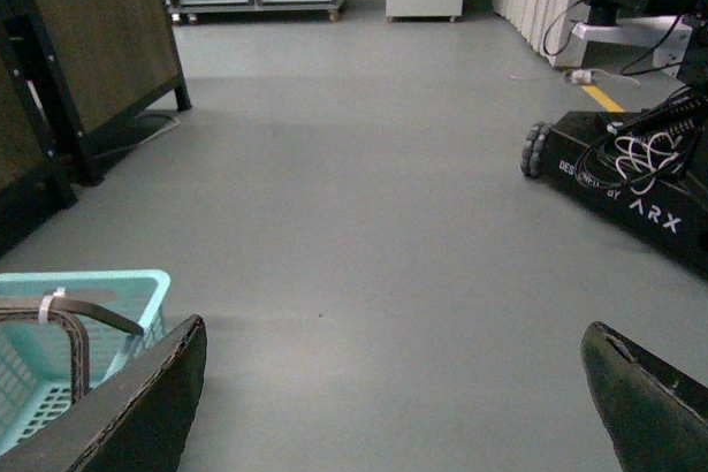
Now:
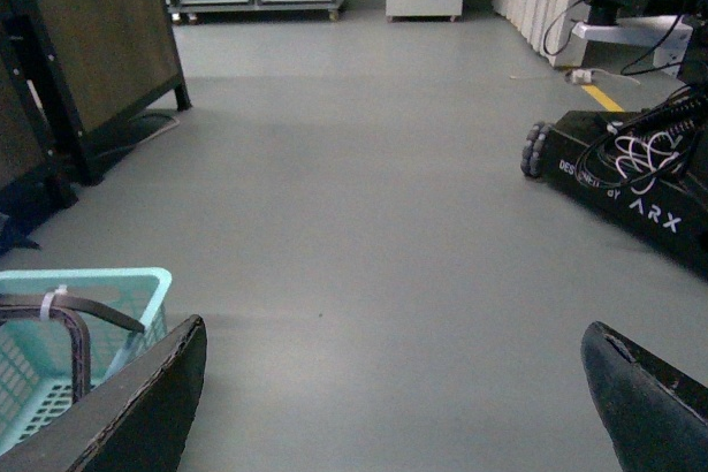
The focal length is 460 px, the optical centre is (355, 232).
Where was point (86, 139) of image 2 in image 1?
[86, 140]
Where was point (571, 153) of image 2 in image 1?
[571, 153]
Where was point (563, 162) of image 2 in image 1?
[563, 163]
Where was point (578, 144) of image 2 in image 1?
[578, 144]
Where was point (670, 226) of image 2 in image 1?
[670, 226]
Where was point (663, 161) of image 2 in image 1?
[663, 162]
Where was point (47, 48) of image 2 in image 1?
[48, 49]
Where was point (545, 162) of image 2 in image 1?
[544, 163]
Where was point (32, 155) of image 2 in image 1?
[32, 156]
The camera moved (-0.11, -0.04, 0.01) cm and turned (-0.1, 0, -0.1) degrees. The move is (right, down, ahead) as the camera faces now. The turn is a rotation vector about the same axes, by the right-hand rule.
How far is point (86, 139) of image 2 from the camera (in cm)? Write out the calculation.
Same point in image 1: (86, 140)
Lens distortion: small
Without the rotation = (86, 140) rotated by (0.1, 0, 0.1) degrees = (86, 139)
Shift in x = 86 - 86 = 0 px, too small to triangulate
Estimated depth ~ 131.1 cm
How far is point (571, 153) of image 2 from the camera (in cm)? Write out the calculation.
Same point in image 1: (571, 153)
Lens distortion: small
Without the rotation = (571, 153) rotated by (0.1, 0, 0.1) degrees = (571, 153)
Shift in x = 571 - 571 = 0 px, too small to triangulate
Estimated depth ~ 110.4 cm
